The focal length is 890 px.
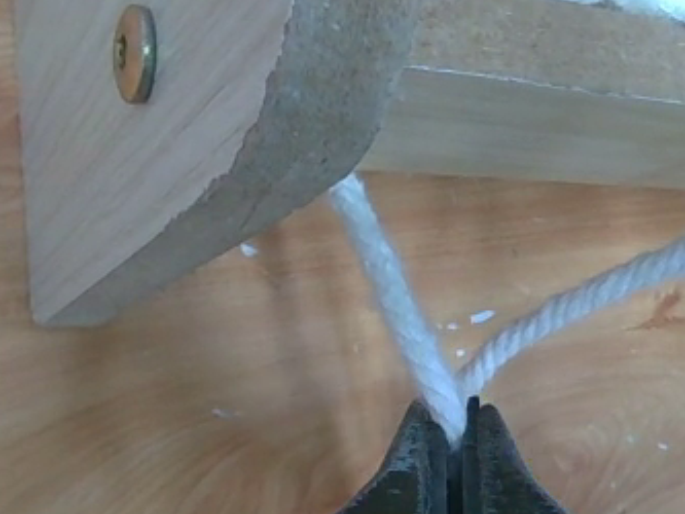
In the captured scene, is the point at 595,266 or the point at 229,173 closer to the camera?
the point at 229,173

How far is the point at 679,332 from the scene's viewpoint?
0.285m

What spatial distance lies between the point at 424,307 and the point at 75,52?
117mm

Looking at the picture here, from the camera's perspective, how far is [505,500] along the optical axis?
9.6 cm

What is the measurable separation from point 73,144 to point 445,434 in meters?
0.085

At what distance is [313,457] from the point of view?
8.69 inches

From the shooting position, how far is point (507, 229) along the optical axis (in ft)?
0.854

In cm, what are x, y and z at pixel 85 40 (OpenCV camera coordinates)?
(-4.1, -3.5, 15.3)

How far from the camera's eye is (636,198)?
0.287 m

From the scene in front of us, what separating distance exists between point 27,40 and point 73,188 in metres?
0.048

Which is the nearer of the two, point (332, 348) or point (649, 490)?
point (332, 348)

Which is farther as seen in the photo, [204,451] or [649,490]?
[649,490]

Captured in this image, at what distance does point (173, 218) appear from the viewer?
4.51 inches

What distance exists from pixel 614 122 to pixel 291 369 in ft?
0.383

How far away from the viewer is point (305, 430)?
0.725ft

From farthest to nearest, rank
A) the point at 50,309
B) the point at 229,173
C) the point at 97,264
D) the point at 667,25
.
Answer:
the point at 50,309, the point at 97,264, the point at 667,25, the point at 229,173

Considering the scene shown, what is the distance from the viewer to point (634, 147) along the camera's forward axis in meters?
0.142

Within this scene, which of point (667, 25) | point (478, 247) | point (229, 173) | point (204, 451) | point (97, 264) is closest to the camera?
point (229, 173)

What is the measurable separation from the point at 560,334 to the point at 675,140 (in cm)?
12.9

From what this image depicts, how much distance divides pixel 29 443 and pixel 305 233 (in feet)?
0.266

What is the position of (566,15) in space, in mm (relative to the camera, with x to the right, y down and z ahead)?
(31, -33, 120)

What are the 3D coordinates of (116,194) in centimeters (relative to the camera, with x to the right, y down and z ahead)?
(-3.3, -0.9, 13.9)

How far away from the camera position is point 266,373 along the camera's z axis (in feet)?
0.720
